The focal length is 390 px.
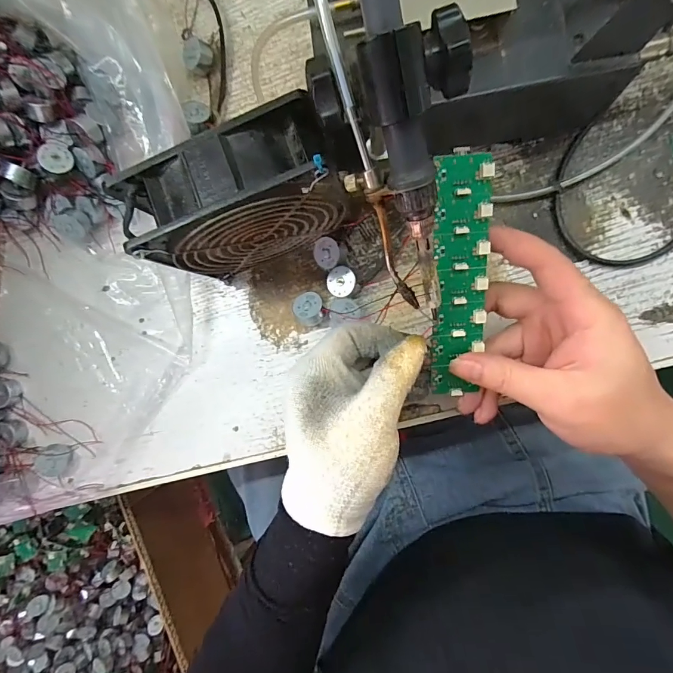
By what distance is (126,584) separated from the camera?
52.1 centimetres

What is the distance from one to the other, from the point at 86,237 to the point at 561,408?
0.366 meters

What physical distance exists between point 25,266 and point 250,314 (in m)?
0.208

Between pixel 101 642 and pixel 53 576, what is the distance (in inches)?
4.57

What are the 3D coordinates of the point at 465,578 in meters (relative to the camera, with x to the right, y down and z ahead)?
(0.111, 0.208, 0.334)

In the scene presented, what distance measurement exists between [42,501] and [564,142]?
0.501 meters

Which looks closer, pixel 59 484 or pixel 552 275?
pixel 552 275

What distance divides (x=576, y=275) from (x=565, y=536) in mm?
266

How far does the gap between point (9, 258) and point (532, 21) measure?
16.97 inches

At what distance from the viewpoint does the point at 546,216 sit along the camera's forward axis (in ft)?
0.934

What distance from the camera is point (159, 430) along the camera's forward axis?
331 mm

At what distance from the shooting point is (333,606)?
372 mm

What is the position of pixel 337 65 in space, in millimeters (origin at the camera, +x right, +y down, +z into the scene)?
(1, -115, 165)

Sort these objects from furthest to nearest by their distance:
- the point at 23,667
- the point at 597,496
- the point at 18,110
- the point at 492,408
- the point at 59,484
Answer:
1. the point at 23,667
2. the point at 597,496
3. the point at 59,484
4. the point at 18,110
5. the point at 492,408

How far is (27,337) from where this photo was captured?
13.58 inches

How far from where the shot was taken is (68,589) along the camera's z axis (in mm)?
499

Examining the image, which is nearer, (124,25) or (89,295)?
(124,25)

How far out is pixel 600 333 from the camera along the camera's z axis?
20.1 cm

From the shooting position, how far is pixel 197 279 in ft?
1.069

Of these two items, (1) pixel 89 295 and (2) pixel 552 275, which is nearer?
(2) pixel 552 275

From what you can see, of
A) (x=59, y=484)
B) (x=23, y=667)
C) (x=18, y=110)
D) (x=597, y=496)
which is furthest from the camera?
(x=23, y=667)

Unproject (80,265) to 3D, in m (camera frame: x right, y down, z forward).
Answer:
(-0.220, -0.061, 0.334)

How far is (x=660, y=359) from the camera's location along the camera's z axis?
0.272 metres
